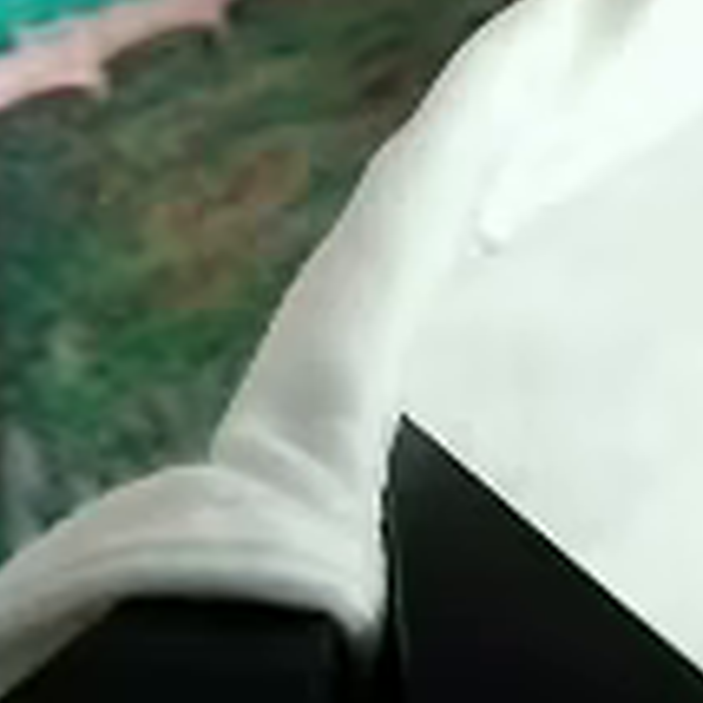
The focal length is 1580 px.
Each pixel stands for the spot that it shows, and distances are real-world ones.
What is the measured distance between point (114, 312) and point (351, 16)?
0.16 m

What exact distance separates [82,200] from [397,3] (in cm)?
17.4

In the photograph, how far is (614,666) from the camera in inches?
4.77

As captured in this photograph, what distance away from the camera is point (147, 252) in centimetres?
49.7

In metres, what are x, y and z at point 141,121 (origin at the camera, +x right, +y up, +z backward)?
(-0.067, 0.073, -0.499)

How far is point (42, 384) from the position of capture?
46.6cm

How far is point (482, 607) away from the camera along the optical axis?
0.13 m

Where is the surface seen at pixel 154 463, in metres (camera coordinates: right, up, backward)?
(-0.061, -0.034, -0.493)

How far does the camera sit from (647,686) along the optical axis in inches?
4.67

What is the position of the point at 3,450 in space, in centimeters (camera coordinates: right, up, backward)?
(-9.9, -2.8, -45.4)

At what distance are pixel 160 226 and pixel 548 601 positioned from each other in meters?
0.38

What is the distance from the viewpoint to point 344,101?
56.8cm

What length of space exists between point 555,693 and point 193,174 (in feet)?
1.34

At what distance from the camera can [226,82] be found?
52.6 cm

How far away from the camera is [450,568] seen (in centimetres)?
13.8

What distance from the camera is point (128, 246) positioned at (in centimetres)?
49.1
